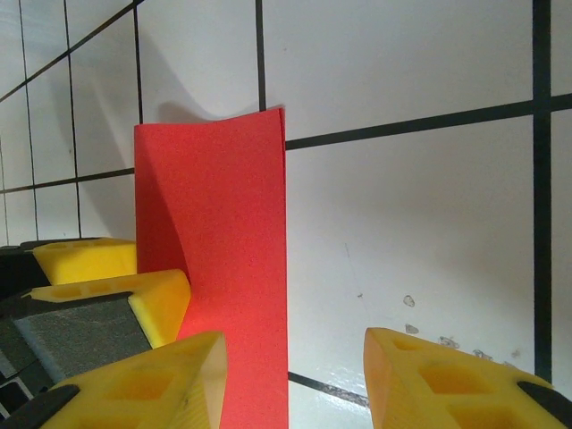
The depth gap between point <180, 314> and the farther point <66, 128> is 12.0 cm.
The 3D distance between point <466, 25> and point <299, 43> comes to 6.2 cm.
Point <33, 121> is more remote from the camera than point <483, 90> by 22.8 cm.
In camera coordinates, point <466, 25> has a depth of 10.4 cm.
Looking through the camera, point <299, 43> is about 14.1 cm away.
